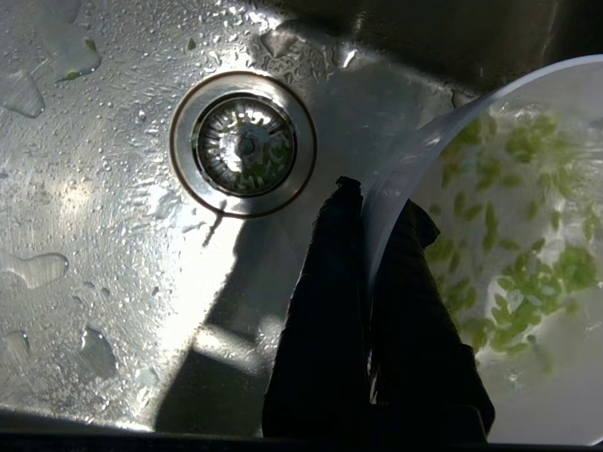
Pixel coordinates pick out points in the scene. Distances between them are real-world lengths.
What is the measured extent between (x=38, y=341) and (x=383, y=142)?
1.111ft

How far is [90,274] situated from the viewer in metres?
0.351

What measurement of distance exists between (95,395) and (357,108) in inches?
13.29

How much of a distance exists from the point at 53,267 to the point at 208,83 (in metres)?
0.199

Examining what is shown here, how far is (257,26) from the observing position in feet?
1.079

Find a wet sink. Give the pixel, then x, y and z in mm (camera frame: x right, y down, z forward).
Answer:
(44, 208), at (-207, -14, 340)

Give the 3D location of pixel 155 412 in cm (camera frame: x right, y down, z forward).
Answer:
(-13.1, 16.8, 37.2)

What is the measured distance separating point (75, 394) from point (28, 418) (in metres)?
0.042

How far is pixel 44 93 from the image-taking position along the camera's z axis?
1.071 ft

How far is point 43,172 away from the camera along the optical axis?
33.6 cm

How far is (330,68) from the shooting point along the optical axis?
1.120 ft

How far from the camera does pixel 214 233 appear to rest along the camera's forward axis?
35.6cm

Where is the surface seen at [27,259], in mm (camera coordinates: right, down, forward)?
(-223, 28, 344)

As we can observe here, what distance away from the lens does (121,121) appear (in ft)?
1.098

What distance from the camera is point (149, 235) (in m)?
0.351
